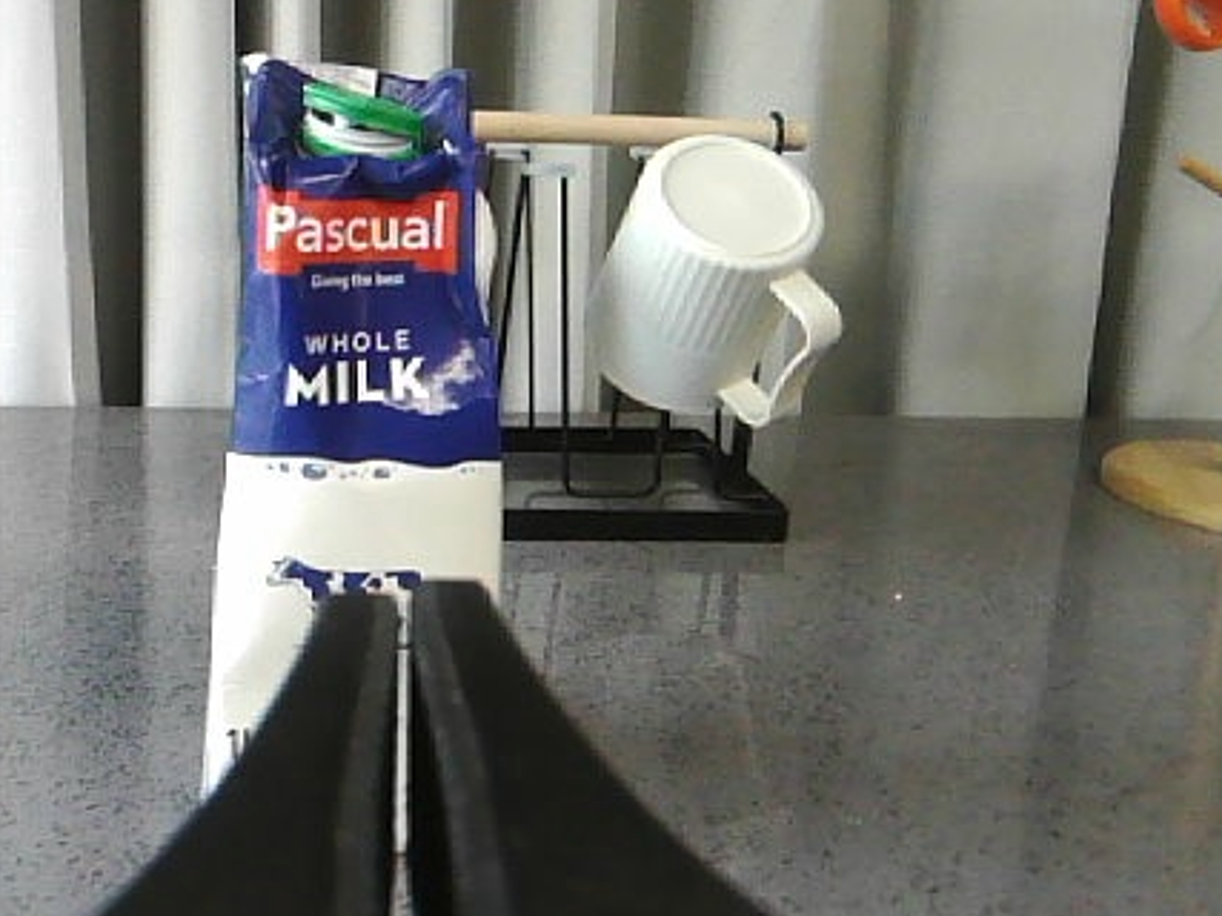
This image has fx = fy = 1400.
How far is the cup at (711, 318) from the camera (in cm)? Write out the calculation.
Real span ≈ 11.5 cm
Opposite edges: (673, 409), (780, 159)
Apparent span = sqrt((780 - 673)^2 + (409 - 159)^2) = 272 px
Depth = focal length * real span / apparent span = 1400 * 11.5 / 272 = 59.2 cm
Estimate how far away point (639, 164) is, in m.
0.670
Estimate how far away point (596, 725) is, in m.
0.439
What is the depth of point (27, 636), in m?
0.486
